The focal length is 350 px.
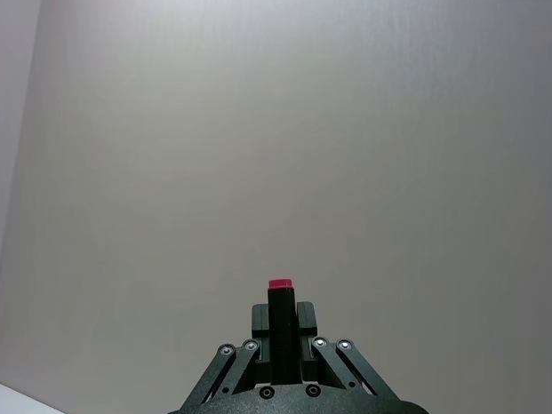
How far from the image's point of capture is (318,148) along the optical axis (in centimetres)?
41.2

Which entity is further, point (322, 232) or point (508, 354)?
point (322, 232)

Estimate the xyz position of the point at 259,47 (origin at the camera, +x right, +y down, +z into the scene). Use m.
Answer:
(-0.023, -0.214, 0.468)

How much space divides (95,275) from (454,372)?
514 mm

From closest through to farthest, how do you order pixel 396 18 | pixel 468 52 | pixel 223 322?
pixel 468 52
pixel 396 18
pixel 223 322

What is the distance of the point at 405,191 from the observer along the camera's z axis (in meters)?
0.360

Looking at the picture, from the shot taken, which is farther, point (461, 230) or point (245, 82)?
point (245, 82)

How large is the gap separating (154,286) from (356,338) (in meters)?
0.291

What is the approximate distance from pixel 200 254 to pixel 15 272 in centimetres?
45.1

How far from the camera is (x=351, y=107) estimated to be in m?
0.399

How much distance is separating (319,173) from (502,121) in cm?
18.5

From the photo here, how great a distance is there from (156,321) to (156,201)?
0.564ft

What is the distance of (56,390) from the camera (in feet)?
1.862

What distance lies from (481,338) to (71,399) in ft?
1.944

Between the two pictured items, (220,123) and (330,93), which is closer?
(330,93)

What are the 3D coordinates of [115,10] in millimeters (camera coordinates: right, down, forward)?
(-284, -348, 614)

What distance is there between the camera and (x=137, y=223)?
528mm

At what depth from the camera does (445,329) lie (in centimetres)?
32.6

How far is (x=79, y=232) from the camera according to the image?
587 mm

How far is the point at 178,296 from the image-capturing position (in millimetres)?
477

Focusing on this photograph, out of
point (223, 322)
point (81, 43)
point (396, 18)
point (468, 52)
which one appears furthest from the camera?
point (81, 43)

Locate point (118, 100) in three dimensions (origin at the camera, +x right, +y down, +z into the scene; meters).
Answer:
(-0.262, -0.177, 0.580)

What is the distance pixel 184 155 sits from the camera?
504mm
